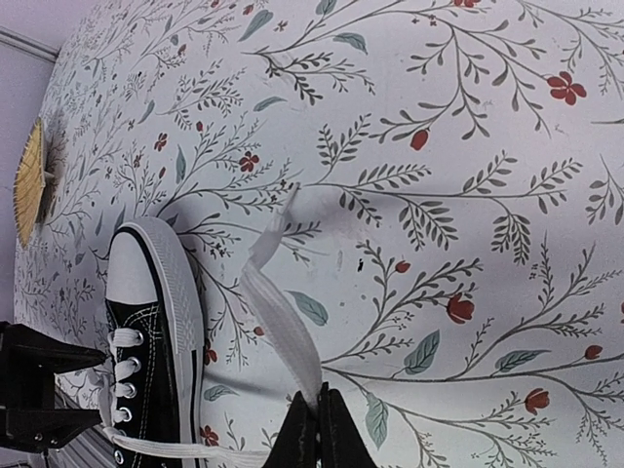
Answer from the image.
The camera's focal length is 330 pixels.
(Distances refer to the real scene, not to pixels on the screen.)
Question: Can you estimate how far pixel (563, 329) is from pixel (587, 349)? Reply in plain English.
Answer: The estimated distance from pixel (563, 329) to pixel (587, 349) is 16 mm.

Question: Can you tell how far pixel (467, 242) is from the camera? Reply in plain English.
Answer: The depth at pixel (467, 242) is 132 mm.

Question: Measure how far pixel (482, 180) and pixel (117, 433) are from each other. Reply in plain English.
Answer: The distance separating pixel (482, 180) and pixel (117, 433) is roughly 239 mm.

Question: depth of pixel (563, 329)
Reply in plain English.
Answer: From the look of it, pixel (563, 329) is 107 mm from the camera.

Question: Work out how far pixel (411, 50) is from pixel (467, 242). Reply in plain English.
Answer: The straight-line distance between pixel (411, 50) and pixel (467, 242) is 104 mm.

